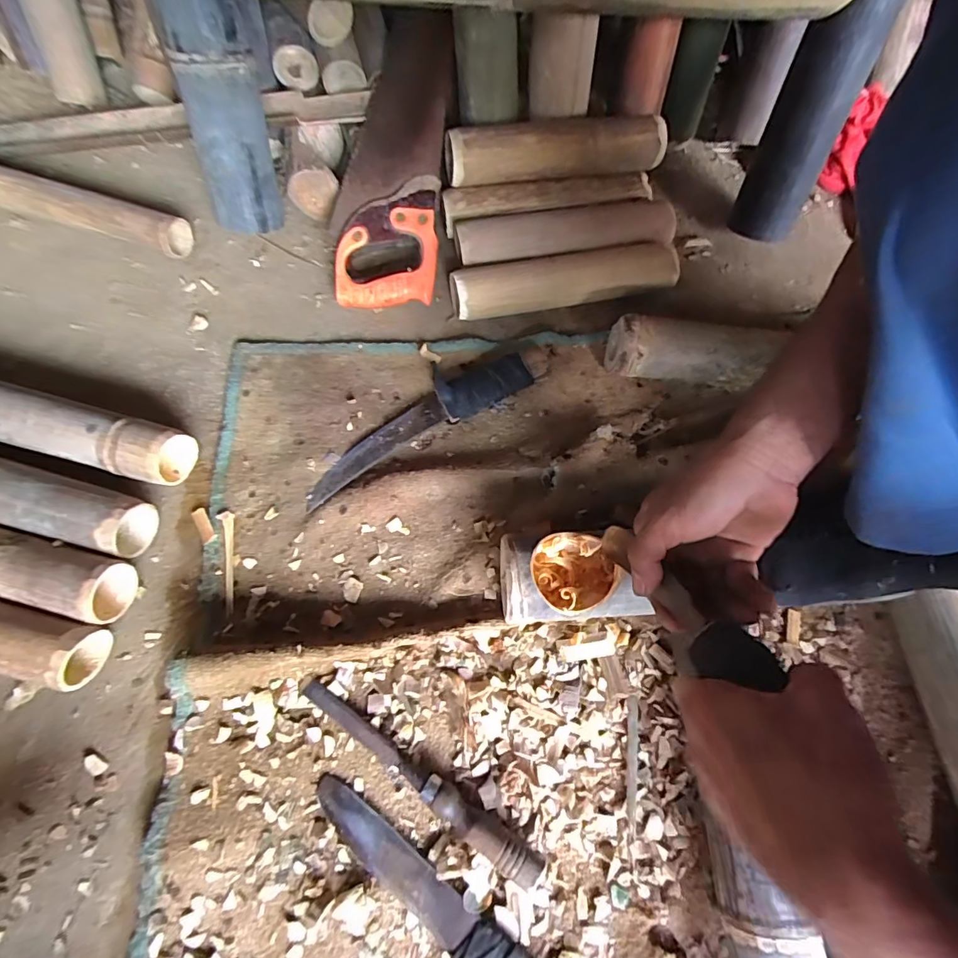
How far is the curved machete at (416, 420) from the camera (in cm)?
51.7
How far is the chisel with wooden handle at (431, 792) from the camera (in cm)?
39.8
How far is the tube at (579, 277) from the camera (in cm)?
57.8
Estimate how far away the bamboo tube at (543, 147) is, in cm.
58.1
